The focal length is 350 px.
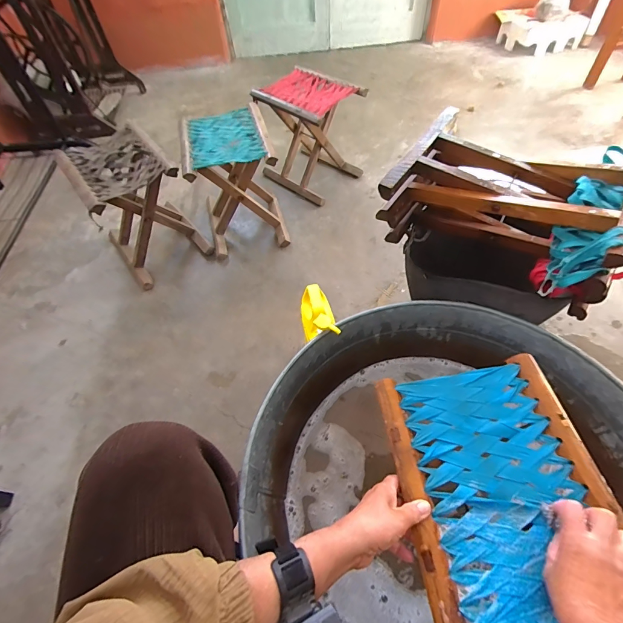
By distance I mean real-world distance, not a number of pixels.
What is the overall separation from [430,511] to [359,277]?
2.335 ft

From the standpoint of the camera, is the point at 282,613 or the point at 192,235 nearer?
the point at 282,613

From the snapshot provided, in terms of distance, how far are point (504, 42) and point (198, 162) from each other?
2.007 metres

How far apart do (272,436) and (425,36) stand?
242.4cm

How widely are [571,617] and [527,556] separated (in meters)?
0.074

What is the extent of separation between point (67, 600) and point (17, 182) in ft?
4.273

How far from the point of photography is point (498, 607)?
1.217 ft

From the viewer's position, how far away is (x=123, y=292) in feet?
3.428

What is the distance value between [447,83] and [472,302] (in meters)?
1.582

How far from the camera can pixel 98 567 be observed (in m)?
0.295

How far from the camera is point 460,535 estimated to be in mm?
409

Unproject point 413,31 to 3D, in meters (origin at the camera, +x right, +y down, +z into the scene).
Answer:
(0.588, -1.621, 2.015)

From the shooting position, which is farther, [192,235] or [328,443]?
[192,235]

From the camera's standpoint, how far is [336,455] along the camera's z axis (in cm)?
68.4

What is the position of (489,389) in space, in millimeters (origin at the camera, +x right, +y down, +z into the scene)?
(258, 113, 504)

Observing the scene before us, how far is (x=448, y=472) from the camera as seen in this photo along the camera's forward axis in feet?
1.477

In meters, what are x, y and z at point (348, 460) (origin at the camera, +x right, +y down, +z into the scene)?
(0.071, 0.289, 0.677)

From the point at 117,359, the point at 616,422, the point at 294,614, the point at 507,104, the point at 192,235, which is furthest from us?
the point at 507,104

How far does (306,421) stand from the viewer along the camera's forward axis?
0.718 meters

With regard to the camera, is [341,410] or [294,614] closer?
[294,614]

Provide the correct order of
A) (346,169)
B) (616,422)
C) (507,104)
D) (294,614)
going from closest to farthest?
1. (294,614)
2. (616,422)
3. (346,169)
4. (507,104)

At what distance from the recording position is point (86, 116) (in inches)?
54.24

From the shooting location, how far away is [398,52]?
1929 mm
